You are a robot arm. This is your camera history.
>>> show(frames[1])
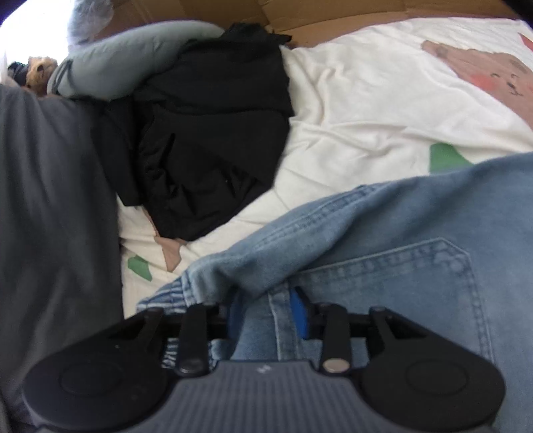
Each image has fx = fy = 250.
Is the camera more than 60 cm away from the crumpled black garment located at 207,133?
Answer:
Nope.
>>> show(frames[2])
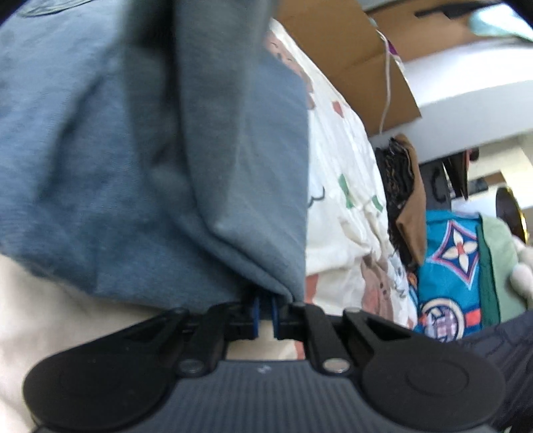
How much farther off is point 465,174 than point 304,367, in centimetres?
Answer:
74.2 cm.
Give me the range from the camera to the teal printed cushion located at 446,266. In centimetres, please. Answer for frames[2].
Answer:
62.8 cm.
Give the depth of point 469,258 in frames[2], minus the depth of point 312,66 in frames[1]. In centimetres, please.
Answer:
31.0 cm.
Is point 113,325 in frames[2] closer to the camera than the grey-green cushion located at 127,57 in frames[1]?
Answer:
Yep.
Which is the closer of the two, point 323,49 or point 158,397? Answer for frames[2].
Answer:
Point 158,397.
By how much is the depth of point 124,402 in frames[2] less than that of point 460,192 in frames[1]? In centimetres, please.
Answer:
10.7 cm.
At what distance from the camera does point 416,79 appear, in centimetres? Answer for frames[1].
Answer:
22.3 cm.
